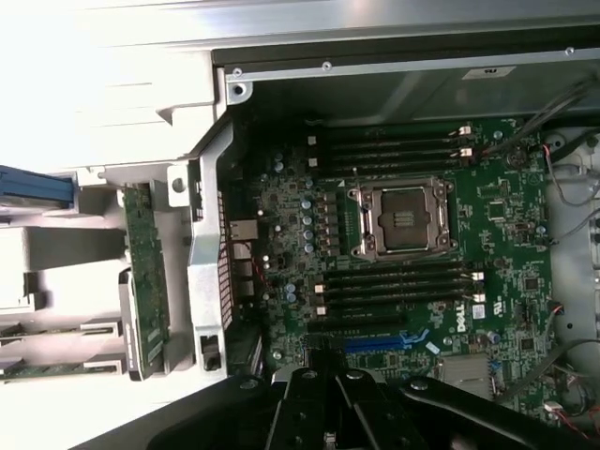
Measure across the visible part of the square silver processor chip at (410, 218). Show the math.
Actual size ~ 8.3 cm
Endpoints: (361, 222), (447, 216)
Apparent size = sqrt((447 - 361)**2 + (222 - 216)**2) = 86 px
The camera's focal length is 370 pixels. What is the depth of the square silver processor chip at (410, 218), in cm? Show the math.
Depth = focal length * actual size / apparent size = 370 * 8.3 / 86 = 35.7 cm
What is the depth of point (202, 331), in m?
0.204
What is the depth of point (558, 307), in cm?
34.2
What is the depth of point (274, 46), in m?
0.200
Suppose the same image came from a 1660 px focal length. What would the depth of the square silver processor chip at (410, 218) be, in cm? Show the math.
Depth = focal length * actual size / apparent size = 1660 * 8.3 / 86 = 160.2 cm
